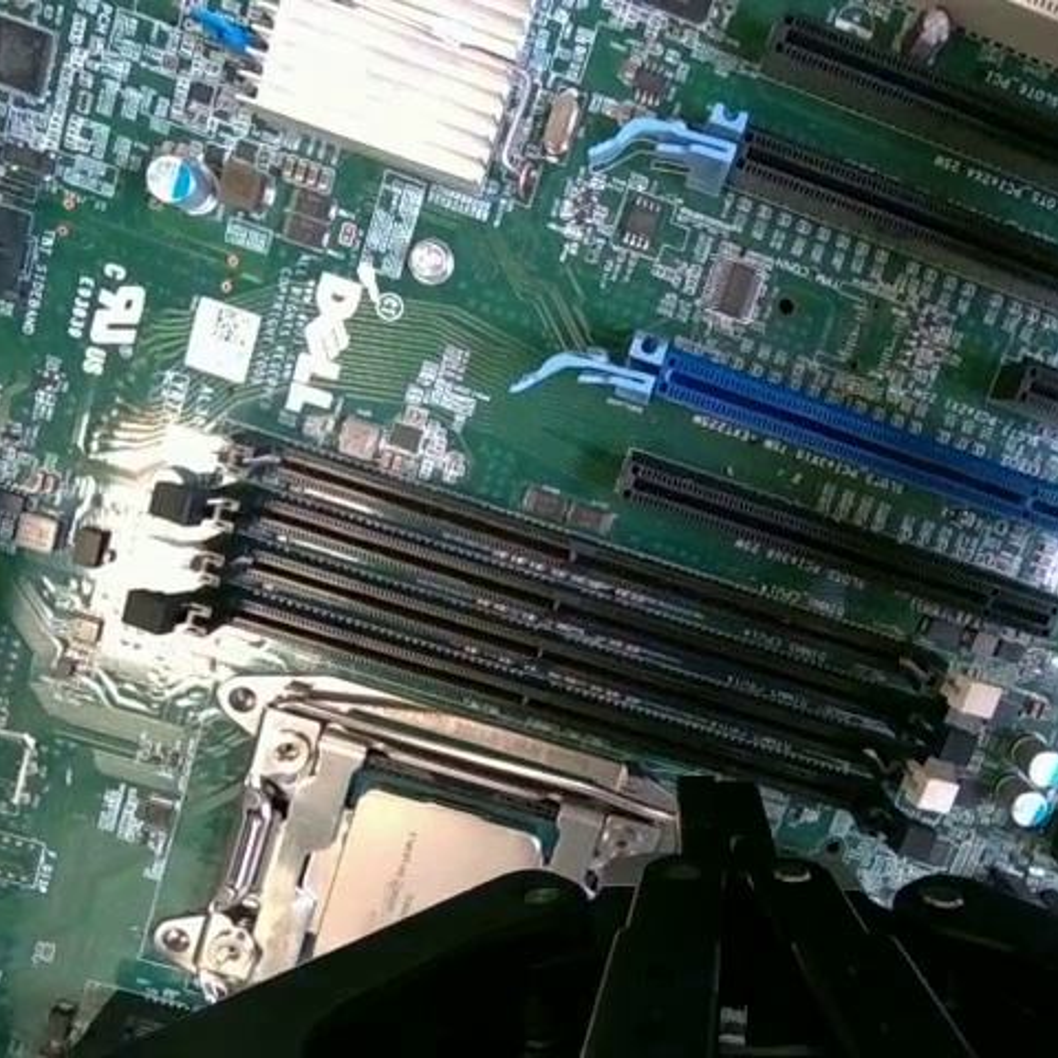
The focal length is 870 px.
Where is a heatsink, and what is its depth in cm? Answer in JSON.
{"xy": [406, 82], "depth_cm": 14.5}
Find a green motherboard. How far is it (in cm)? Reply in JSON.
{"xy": [142, 340], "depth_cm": 15.9}
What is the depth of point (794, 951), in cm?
8.7
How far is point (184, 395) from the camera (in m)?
0.161
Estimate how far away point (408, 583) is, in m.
0.168
